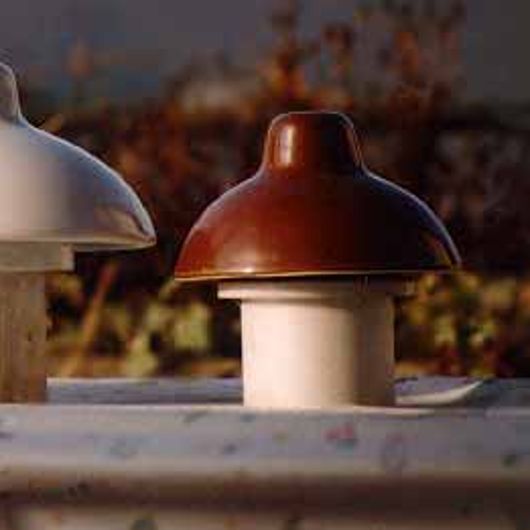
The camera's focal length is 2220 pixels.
The distance of the spot at pixel <342, 445> from the brown glazed dome at <315, 214> is about 9.6 cm.
Seen from the camera, the brown glazed dome at <315, 214> lies at a depth of 69.8 cm.
From the lens, the spot at pixel <29, 145> is about 73.6 cm away.
Measured from the camera, the spot at pixel <342, 445> is 63.0 cm away.
The z-distance from the camera to the spot at pixel <11, 305> is 74.8 cm.
